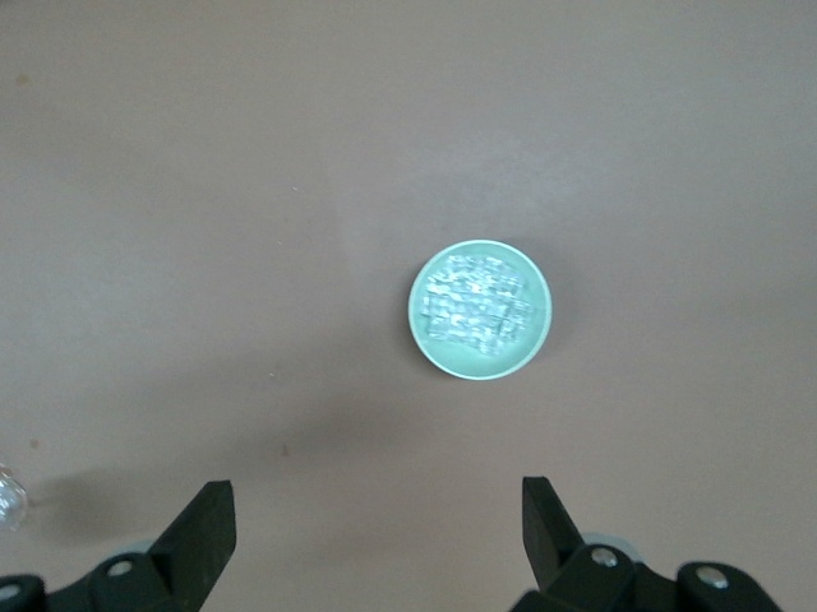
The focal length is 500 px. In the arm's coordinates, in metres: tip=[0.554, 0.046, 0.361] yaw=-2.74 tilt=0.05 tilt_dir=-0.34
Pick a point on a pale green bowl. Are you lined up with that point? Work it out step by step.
Pale green bowl: pixel (427, 344)
Going straight down, the gripper lands at: (411, 336)
Error right in the picture ≈ 0.016 m
Error up in the picture ≈ -0.003 m
Picture right, in the arm's axes = (cos(yaw), sin(yaw)) = (cos(-2.74), sin(-2.74)) = (-0.920, -0.391)
Picture up, in the arm's axes = (-sin(yaw), cos(yaw)) = (0.391, -0.920)
Move = error right × picture right + error up × picture up = 0.016 × (-0.920, -0.391) + (-0.003) × (0.391, -0.920) = (-0.016, -0.003) m
Goal = tip + move = (0.554, 0.046) + (-0.016, -0.003) = (0.538, 0.043) m
Distance to move = √((-0.016)² + (-0.003)²) = 0.016 m
Lined up (within 0.02 m)? 0.016 < 0.02, so yes
